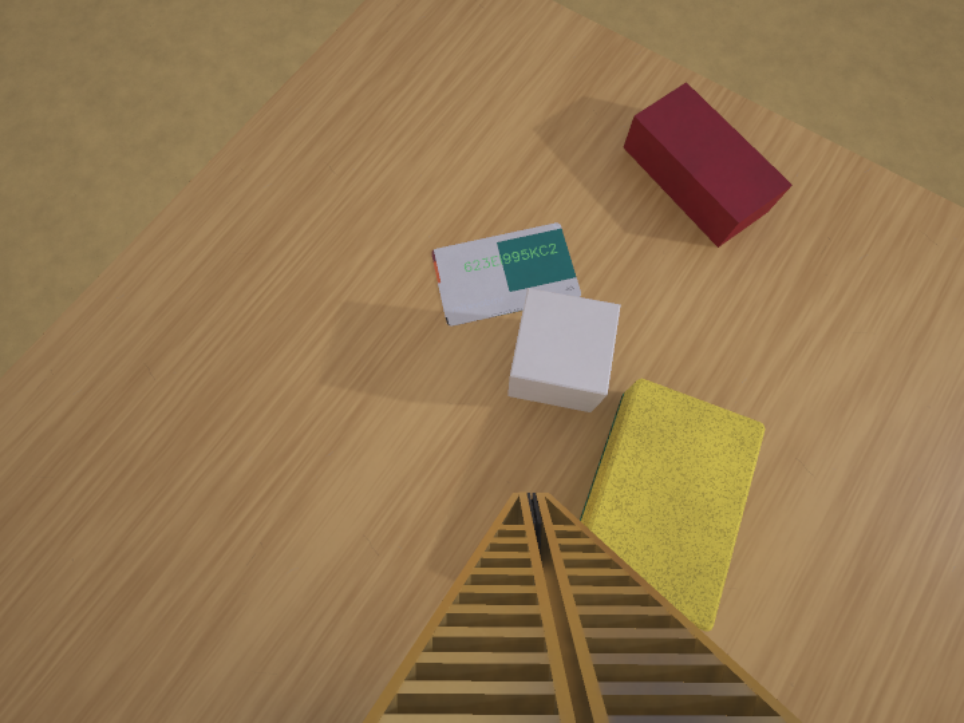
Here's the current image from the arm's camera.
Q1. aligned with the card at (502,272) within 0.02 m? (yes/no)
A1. no

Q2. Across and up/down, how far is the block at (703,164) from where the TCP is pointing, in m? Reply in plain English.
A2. Move the gripper 0.121 m to the right and 0.114 m up.

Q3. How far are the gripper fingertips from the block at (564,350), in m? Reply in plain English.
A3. 0.121 m, roughly.

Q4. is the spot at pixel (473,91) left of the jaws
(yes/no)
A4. yes

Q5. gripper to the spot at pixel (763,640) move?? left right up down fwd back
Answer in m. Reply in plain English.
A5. The move is 0.132 m to the right, 0.126 m down and 0.075 m forward.

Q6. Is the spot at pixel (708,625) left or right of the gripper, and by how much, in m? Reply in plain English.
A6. Maybe 0.091 m to the right.

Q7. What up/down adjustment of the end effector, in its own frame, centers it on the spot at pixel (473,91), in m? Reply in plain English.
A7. Estimate: 0.166 m up.

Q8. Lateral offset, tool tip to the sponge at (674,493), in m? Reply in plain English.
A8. 0.081 m to the right or so.

